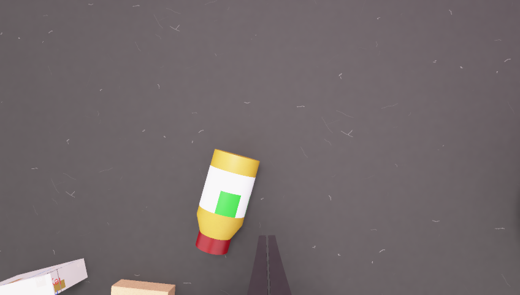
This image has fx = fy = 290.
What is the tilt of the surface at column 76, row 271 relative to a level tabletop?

90°

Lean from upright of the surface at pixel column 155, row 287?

1°

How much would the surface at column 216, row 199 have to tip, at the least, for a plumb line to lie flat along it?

81°

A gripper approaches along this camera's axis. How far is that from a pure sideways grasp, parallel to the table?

82°

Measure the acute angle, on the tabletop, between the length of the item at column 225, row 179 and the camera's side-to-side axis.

74°

